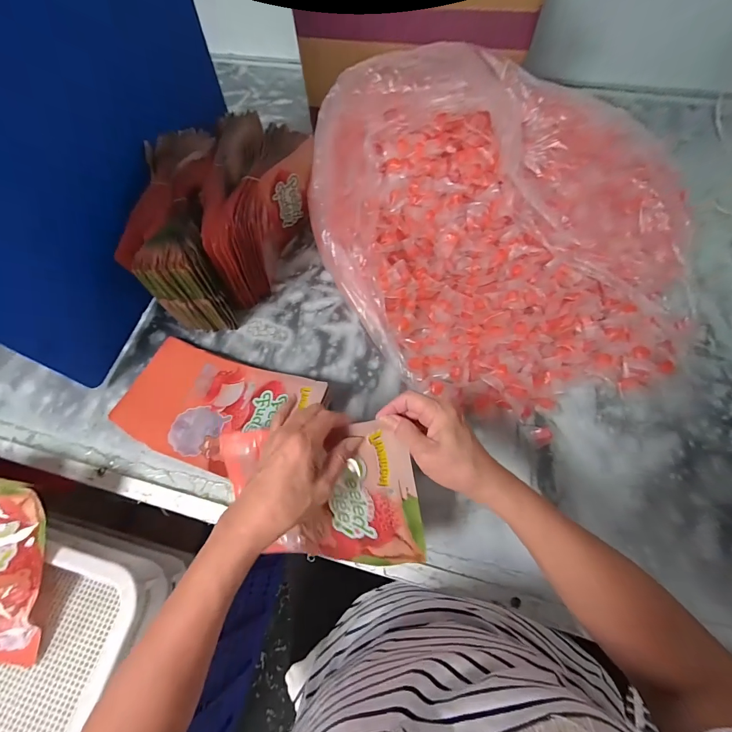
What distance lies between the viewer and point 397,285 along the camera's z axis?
1.805ft

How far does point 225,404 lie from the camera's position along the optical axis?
0.502 metres

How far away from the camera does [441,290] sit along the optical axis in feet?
1.816

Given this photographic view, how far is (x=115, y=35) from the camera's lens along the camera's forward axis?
582 mm

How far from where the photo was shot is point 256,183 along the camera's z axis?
505 mm

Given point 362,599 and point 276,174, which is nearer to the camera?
point 362,599

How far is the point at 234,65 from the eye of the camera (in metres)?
0.981

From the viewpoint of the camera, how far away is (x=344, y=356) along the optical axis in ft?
1.819

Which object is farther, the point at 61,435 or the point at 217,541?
the point at 61,435

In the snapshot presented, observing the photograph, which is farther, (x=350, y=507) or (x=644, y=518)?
(x=644, y=518)

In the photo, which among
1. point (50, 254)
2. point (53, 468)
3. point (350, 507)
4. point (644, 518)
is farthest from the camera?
point (50, 254)

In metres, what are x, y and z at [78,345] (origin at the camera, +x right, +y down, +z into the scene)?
(-0.483, -0.034, 0.570)

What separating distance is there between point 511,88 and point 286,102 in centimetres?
60.1

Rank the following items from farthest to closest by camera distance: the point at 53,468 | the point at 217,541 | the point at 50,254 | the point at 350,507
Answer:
1. the point at 50,254
2. the point at 53,468
3. the point at 350,507
4. the point at 217,541

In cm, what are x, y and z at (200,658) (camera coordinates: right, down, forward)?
(-12.5, 22.1, 25.8)

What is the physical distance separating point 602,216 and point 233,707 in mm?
1284

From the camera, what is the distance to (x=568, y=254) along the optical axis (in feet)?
1.794

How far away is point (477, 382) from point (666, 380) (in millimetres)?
270

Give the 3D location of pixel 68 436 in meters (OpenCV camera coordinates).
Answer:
(-0.454, 0.108, 0.519)

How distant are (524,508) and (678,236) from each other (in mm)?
498

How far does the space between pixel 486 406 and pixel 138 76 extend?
2.795ft

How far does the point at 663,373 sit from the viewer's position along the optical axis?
48.9 centimetres

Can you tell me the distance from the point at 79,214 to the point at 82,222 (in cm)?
1.3
